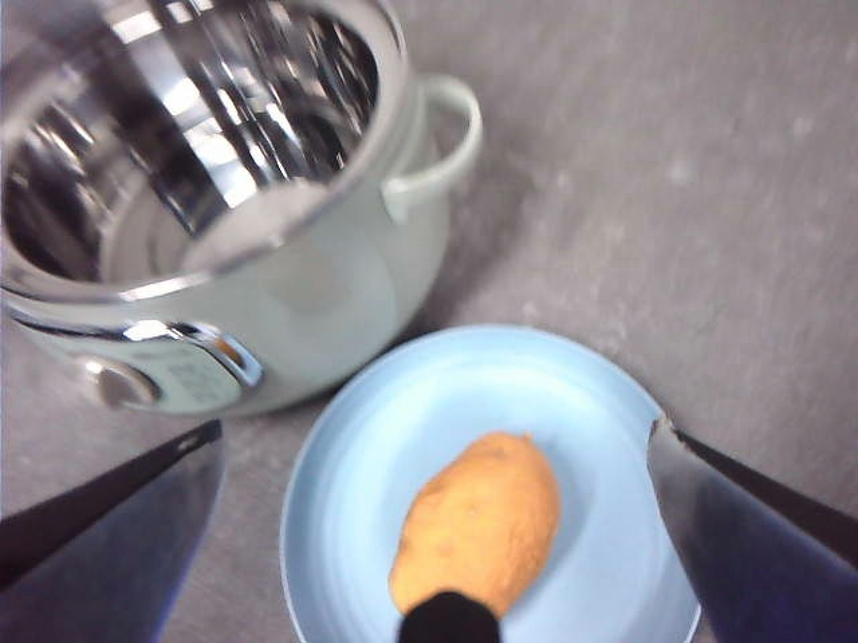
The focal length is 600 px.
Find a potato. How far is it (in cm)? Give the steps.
Pixel: (481, 524)
Endpoints: (462, 593), (506, 432)
Apparent size = sqrt((506 - 462)^2 + (593 - 432)^2) = 167 px
True size: about 7.4 cm
Distance from the camera = focal length * true size / apparent size = 600 * 7.4 / 167 = 26.6 cm
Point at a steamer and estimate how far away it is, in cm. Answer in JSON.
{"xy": [203, 161], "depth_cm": 39.6}
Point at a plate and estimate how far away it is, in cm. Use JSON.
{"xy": [390, 444], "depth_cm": 33.4}
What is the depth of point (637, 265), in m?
0.38
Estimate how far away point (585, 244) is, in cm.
39.0
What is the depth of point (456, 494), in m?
0.26
